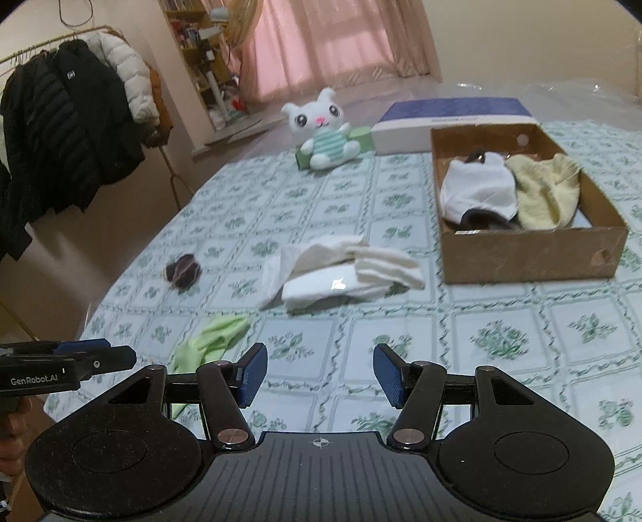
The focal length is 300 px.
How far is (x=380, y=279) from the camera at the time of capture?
29.7cm

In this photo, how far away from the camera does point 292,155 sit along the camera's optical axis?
2.492 feet

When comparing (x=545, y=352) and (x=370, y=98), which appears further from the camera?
(x=370, y=98)

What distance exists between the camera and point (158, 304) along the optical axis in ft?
1.41

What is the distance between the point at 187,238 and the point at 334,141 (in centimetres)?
36.3

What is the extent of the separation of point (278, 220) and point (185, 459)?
476 millimetres

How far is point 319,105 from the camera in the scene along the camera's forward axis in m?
0.57

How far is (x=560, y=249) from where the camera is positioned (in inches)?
8.60

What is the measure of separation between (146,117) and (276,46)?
1.40 metres

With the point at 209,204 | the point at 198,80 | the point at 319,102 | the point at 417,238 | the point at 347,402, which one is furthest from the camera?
the point at 198,80

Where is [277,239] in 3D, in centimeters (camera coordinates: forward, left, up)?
(46.0, 6.7, 5.9)

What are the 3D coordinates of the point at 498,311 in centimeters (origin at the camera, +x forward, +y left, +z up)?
(24.6, -16.7, -3.2)

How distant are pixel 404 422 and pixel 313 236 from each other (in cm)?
37.9

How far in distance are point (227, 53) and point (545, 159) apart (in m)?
2.27

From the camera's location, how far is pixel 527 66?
2.861ft

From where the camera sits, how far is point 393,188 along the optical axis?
47.5 centimetres

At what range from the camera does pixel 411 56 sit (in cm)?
151.1

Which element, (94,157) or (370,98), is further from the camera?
(370,98)

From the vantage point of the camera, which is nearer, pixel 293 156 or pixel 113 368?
pixel 113 368

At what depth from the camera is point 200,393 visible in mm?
81

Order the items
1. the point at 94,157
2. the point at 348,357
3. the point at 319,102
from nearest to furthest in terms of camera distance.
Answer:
1. the point at 348,357
2. the point at 319,102
3. the point at 94,157

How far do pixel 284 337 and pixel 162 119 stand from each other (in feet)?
4.10

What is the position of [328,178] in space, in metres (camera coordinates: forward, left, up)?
(0.583, -0.015, 0.200)
